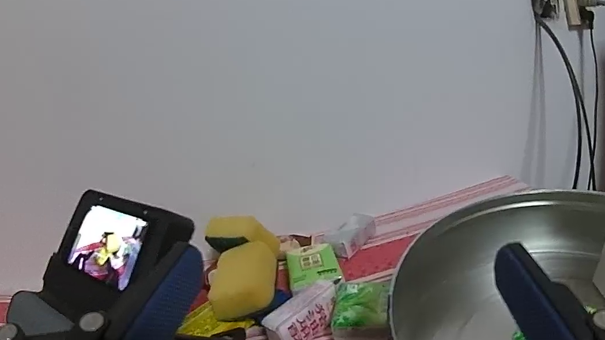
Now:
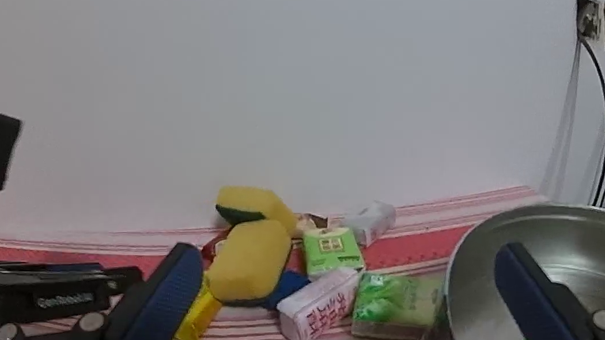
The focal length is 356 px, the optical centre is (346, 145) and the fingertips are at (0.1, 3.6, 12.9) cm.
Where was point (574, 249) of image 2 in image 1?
[548, 234]
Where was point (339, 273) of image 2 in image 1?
[316, 286]
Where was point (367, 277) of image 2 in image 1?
[344, 287]
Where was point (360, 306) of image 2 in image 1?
[337, 314]
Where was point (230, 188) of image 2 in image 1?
[217, 219]
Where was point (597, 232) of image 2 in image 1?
[568, 213]
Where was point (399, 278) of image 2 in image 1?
[374, 284]
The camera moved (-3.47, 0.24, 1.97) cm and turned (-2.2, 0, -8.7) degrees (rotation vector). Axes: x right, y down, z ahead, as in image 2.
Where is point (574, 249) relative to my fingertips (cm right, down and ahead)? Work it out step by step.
Match in image 1: (548, 234)
Lens distortion: too large to triangulate
Estimated depth ≈ 24.4 cm
Right of the camera ≈ 19.2 cm
Down from the camera ≈ 8.8 cm
From the fingertips = (right, down, depth) - fingertips = (19.2, 8.8, 24.4) - (0.1, 3.6, 12.9) = (19.1, 5.2, 11.5) cm
Would closing now pinch that exact spot? no
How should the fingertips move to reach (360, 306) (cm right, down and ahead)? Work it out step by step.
Match in image 1: (337, 314)
Lens distortion: too large to triangulate
Estimated depth ≈ 22.9 cm
Right of the camera ≈ 1.0 cm
Down from the camera ≈ 11.2 cm
From the fingertips = (right, down, depth) - fingertips = (1.0, 11.2, 22.9) - (0.1, 3.6, 12.9) = (0.9, 7.6, 10.0) cm
Would closing now pinch that exact spot? no
